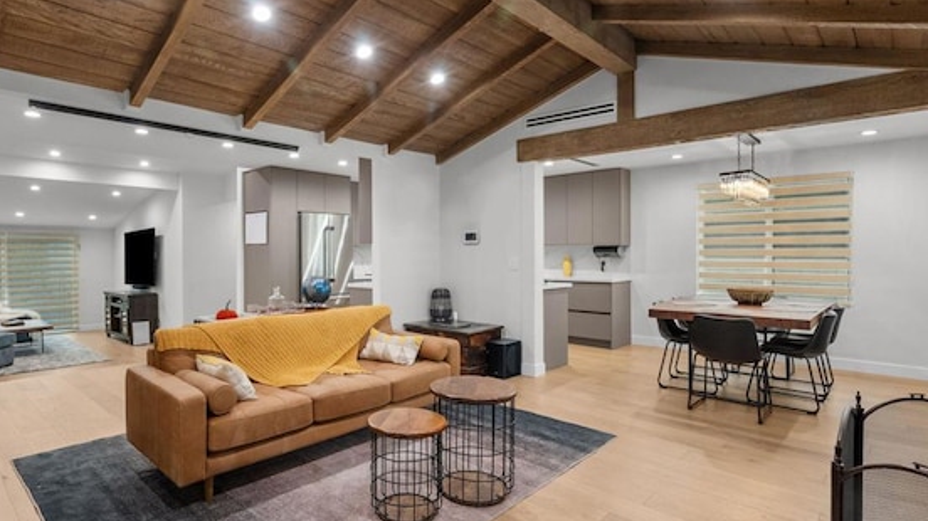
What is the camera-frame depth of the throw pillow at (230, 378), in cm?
315.0
